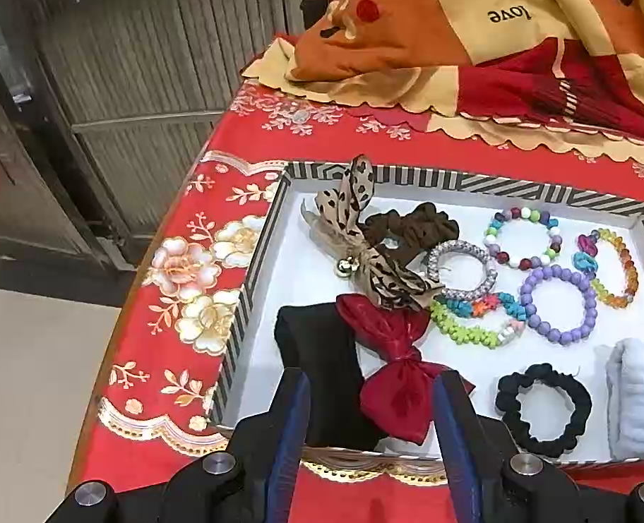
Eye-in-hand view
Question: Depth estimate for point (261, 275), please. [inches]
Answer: 12.6 in

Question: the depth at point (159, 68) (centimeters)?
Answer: 80.5 cm

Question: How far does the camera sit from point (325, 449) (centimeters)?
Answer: 22.5 cm

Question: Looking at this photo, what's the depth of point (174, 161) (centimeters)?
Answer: 102.8 cm

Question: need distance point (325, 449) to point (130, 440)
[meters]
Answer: 0.144 m

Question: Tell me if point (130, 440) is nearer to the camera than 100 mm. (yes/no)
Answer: no

